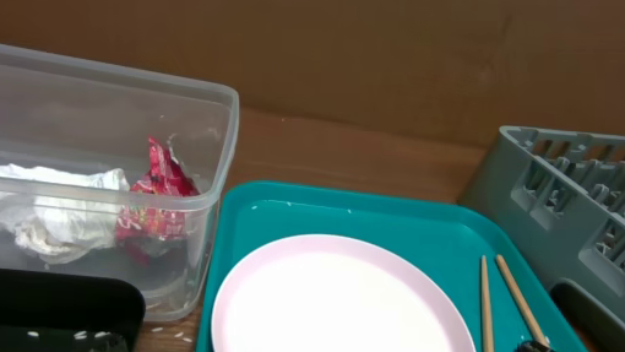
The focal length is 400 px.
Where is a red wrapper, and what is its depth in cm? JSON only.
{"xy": [147, 225], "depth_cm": 22.7}
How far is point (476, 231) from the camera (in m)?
0.447
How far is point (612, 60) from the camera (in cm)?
59.4
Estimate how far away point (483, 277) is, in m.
0.386
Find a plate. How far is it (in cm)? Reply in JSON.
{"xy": [343, 347], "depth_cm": 28.2}
